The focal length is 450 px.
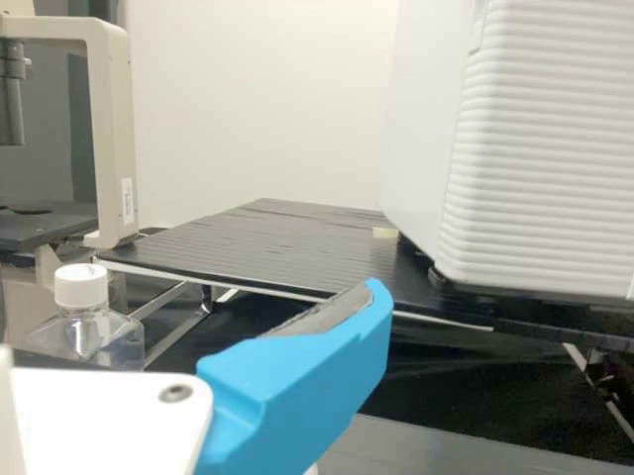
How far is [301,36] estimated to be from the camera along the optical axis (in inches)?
42.64

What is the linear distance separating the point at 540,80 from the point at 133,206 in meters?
0.414

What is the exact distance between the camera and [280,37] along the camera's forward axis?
109.4cm

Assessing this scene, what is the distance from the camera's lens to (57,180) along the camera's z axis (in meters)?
1.206

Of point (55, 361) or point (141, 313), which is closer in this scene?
point (55, 361)

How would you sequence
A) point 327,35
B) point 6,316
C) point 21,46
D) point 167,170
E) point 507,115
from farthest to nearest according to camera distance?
1. point 167,170
2. point 327,35
3. point 6,316
4. point 21,46
5. point 507,115

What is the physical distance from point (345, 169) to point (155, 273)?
74.6 centimetres

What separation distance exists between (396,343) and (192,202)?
769 millimetres

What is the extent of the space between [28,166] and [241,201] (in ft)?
1.723

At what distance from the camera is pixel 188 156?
121.5cm

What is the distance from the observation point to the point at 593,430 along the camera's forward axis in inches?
20.09

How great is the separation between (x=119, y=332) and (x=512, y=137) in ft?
1.151

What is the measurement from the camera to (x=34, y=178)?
1134mm

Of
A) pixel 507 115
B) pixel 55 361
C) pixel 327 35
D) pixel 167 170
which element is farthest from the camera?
pixel 167 170

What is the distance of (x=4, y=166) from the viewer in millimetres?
1046

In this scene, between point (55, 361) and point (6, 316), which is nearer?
point (55, 361)

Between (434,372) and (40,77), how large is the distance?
112.2 cm

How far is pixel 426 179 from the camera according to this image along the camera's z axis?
413 millimetres

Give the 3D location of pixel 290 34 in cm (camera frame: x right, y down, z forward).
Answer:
(-6.3, -49.1, 108.7)

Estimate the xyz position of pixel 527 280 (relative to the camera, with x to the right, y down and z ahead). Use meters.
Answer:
(0.150, 0.031, 0.319)

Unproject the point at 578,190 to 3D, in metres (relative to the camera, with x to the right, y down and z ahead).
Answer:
(0.176, -0.031, 0.302)

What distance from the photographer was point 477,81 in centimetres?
30.0
